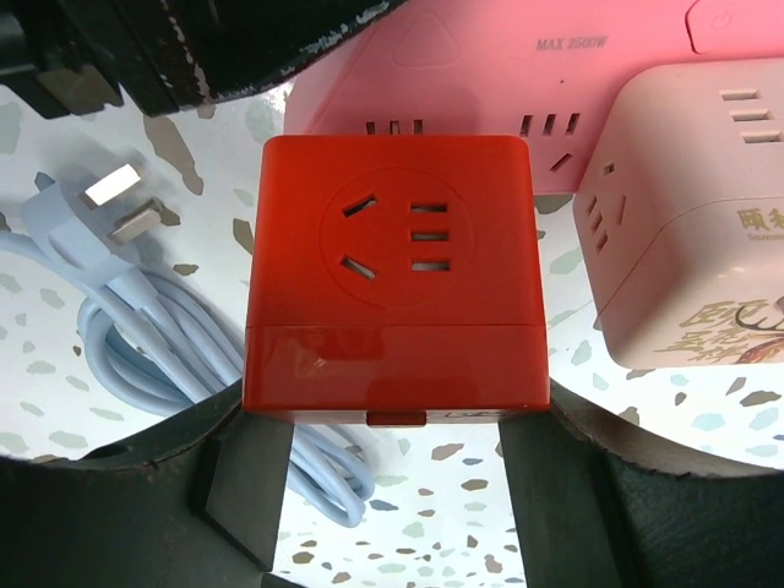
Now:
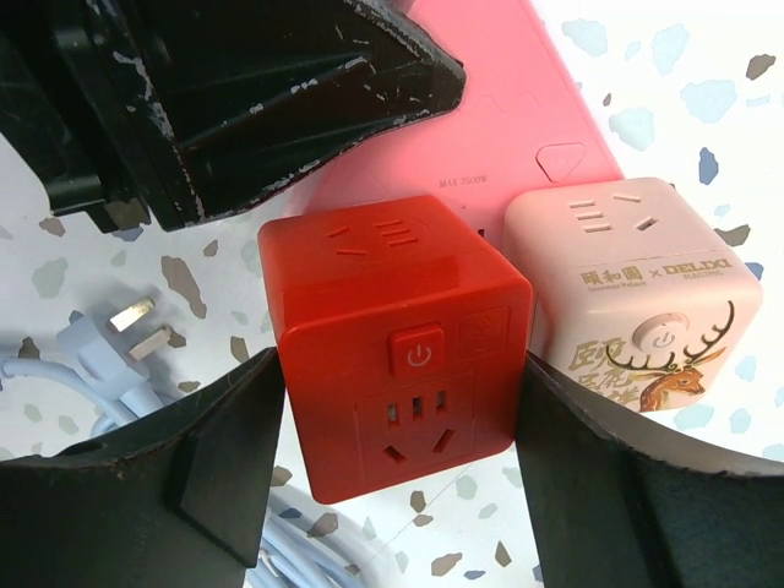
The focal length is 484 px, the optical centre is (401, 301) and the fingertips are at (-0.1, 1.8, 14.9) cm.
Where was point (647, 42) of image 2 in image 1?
out of view
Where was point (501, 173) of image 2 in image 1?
[629, 35]
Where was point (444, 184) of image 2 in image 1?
[543, 46]
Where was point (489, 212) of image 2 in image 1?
[594, 94]
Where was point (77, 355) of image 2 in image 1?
[50, 240]
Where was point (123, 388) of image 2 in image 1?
[109, 276]
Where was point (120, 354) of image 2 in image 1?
[102, 239]
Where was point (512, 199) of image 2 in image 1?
[632, 76]
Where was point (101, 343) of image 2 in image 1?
[77, 226]
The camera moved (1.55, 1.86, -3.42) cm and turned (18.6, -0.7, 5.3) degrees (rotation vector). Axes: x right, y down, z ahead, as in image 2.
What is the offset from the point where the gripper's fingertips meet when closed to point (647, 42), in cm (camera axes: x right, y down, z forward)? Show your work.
Match in image 1: out of view, so can't triangulate
Estimated depth: about 19.2 cm
Right of the camera: about 9.9 cm
Down from the camera: about -10.4 cm
From the fingertips = (right, down, depth) - fingertips = (9.9, -10.4, 19.2) - (-0.1, 1.8, 14.9) = (10.0, -12.2, 4.3) cm
Would closing now pinch that exact spot? no
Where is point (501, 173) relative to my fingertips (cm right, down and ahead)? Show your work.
Match in image 1: (629, 35)
Lens distortion: small
Without the rotation = (629, 35) rotated by (-18.6, 0.7, -5.3) degrees = (593, 196)
Parallax in x = 593 - 501 = 92 px
Pixels from centre = 593 - 401 = 192 px
Depth = (focal length * move right - pixels from centre * move ahead) / parallax = (484 * 1.55 - 192 * (-3.42)) / 92 = (750.2 - (-656.64)) / 92 = 1406.84 / 92 = 15.3 cm
Right of the camera = (x - centre x) * depth / focal length = (501 - 401) * 15.3 / 484 = 3.2 cm
Down from the camera = (y - centre y) * depth / focal length = (173 - 301) * 15.3 / 484 = -4.0 cm
From the fingertips = (right, down, depth) - fingertips = (3.2, -4.0, 15.3) - (-0.1, 1.8, 14.9) = (3.3, -5.8, 0.4) cm
Would closing now pinch that exact spot? no
